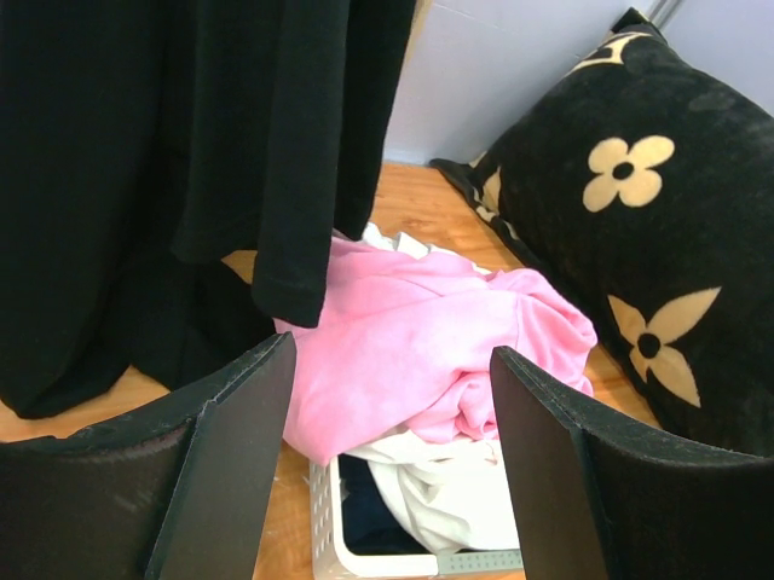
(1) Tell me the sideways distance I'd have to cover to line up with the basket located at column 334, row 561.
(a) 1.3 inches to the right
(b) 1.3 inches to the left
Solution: b
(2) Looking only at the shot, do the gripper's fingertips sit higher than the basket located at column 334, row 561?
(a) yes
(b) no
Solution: a
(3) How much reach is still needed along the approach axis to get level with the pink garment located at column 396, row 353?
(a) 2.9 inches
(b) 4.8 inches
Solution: a
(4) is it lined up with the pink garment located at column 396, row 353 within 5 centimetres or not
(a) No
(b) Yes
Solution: a
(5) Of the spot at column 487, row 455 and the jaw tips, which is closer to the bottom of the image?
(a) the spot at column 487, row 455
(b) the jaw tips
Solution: a
